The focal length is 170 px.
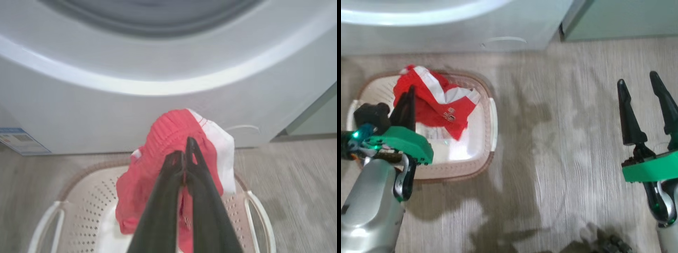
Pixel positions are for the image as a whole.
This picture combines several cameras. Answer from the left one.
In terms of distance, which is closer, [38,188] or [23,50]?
[23,50]

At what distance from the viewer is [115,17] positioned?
18.3 cm

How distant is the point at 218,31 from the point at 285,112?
0.715 feet

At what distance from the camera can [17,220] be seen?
1.269 ft

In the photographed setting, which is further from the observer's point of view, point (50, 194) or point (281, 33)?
point (50, 194)

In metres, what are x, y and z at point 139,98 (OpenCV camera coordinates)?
(-0.043, -0.043, 0.265)

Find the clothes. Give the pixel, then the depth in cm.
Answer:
(164, 135), 10.5 cm

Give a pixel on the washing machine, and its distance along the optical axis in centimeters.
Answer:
(141, 101), 27.3 centimeters

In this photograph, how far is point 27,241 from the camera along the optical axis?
365 mm

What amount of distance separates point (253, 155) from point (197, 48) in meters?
0.378

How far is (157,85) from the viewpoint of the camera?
0.259 meters

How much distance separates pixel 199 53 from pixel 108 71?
123mm

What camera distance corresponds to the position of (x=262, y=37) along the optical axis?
19.6 cm

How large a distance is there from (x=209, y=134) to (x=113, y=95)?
0.186m

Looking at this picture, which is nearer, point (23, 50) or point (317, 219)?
point (23, 50)

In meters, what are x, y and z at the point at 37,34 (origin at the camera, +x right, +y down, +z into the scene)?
(-0.142, -0.099, 0.196)

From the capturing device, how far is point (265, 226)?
228mm

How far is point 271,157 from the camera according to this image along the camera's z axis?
0.472m

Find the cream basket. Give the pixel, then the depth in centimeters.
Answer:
[47,225], 23.7 centimeters

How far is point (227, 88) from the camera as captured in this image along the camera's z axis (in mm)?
250
